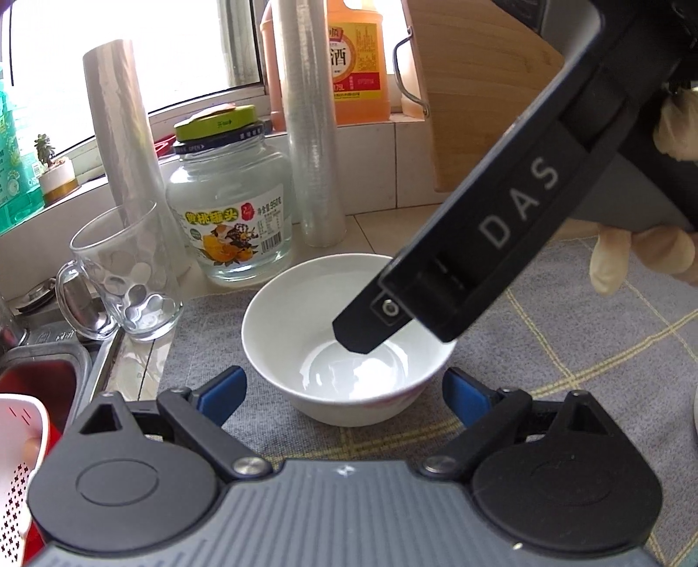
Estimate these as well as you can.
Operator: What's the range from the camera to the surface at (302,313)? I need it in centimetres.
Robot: That's 20.0cm.
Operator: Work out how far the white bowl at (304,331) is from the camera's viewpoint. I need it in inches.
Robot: The camera is 7.9in from the white bowl at (304,331).
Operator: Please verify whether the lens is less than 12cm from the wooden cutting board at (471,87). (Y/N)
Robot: N.
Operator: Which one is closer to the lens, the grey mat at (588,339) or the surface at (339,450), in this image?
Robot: Pretty sure it's the surface at (339,450).
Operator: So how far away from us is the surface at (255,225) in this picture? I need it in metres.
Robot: I'd say 0.255m.
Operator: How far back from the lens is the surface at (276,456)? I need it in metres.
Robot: The depth is 0.154m.
